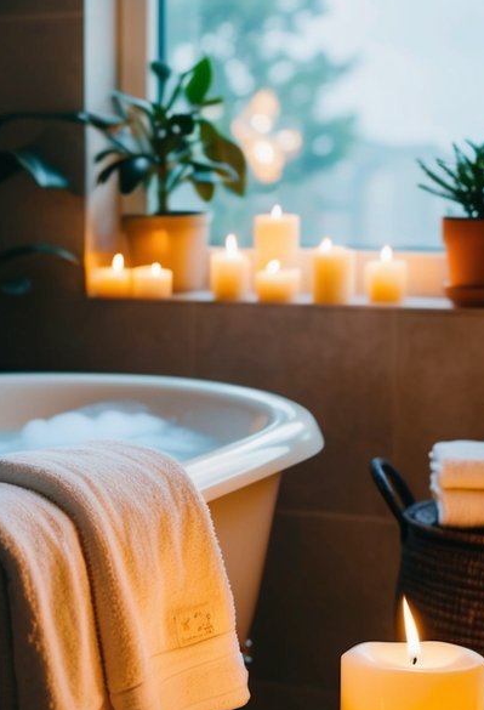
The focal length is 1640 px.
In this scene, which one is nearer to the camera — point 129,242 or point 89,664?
point 89,664

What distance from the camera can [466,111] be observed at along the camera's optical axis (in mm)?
3245

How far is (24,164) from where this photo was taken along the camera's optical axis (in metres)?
3.09

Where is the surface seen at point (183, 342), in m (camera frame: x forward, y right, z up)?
(3.24, -0.11, 0.02)

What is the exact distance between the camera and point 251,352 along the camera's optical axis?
317 centimetres

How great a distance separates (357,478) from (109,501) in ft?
4.03

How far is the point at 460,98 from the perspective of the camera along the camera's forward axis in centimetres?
325

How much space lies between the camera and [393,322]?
9.94 ft

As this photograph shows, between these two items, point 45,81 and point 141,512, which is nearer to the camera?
point 141,512

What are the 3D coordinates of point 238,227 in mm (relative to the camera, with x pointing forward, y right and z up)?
(3518, -7, 272)

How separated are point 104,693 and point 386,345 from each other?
1.30 m

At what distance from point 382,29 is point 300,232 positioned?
1.47 feet

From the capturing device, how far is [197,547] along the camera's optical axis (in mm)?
2078

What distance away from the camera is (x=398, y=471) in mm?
2997

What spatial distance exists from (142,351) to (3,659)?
5.18 ft

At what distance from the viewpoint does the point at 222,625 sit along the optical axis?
210 centimetres

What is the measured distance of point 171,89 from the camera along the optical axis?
3513 millimetres

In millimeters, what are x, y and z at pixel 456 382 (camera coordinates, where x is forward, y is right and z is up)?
(2991, 393, -51)

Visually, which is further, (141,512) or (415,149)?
(415,149)

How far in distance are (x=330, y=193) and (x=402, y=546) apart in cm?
96

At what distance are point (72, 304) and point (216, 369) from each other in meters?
0.35
